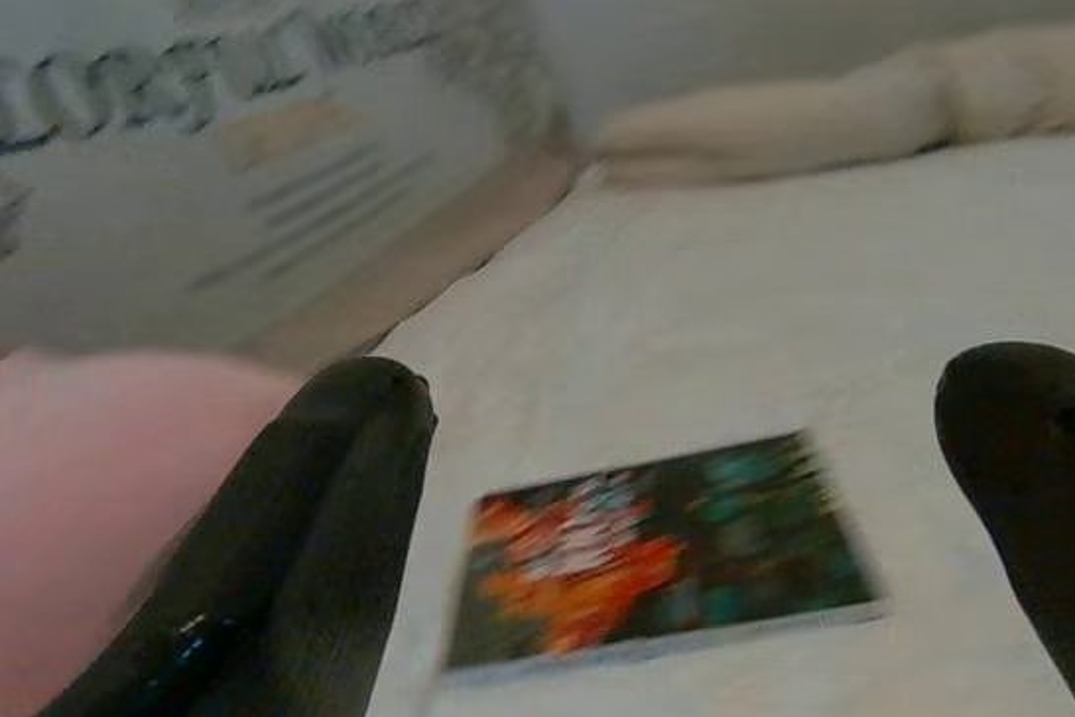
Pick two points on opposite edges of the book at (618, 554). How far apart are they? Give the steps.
Real span ≈ 20.0 cm
Endpoints: (461, 582), (841, 516)
Span in the image = sqrt((841 - 461)^2 + (582 - 516)^2) = 386 px
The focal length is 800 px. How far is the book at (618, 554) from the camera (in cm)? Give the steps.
Depth = focal length * real span / span in the image = 800 * 20.0 / 386 = 41.5 cm
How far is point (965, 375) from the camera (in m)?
0.096
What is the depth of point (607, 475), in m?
0.483
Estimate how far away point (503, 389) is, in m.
0.642
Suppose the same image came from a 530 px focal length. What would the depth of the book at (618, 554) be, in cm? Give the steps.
Depth = focal length * real span / span in the image = 530 * 20.0 / 386 = 27.5 cm
